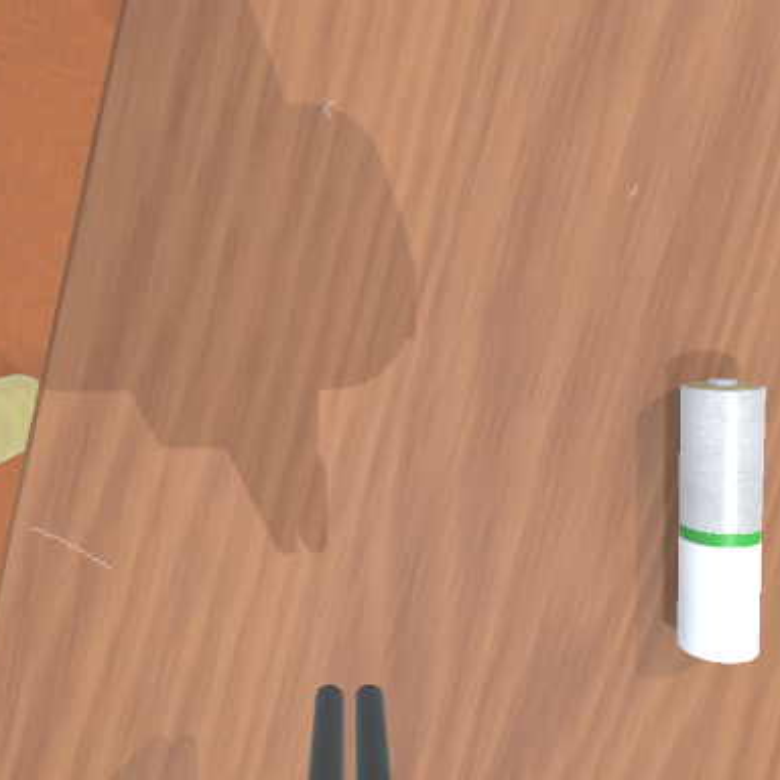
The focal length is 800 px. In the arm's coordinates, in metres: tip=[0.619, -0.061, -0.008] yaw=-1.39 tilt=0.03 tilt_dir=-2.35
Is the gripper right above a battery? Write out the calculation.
Battery: at (720, 518)
Spot straight below the gripper: (345, 605)
Error right in the image ~ 0.086 m
Error up in the image ~ 0.027 m
Image right, in the arm's axes = (cos(yaw), sin(yaw)) = (cos(-1.39), sin(-1.39)) = (0.180, -0.984)
Image up, in the arm's axes = (-sin(yaw), cos(yaw)) = (0.984, 0.180)
Move = error right * image right + error up * image up = 0.086 * (0.180, -0.984) + 0.027 * (0.984, 0.180) = (0.042, -0.080) m
New position = tip + move = (0.619, -0.061) + (0.042, -0.080) = (0.661, -0.141) m
Length of the move = sqrt(0.042**2 + (-0.080)**2) = 0.090 m
Lined up (within 0.02 m)? 0.090 >= 0.02, so no
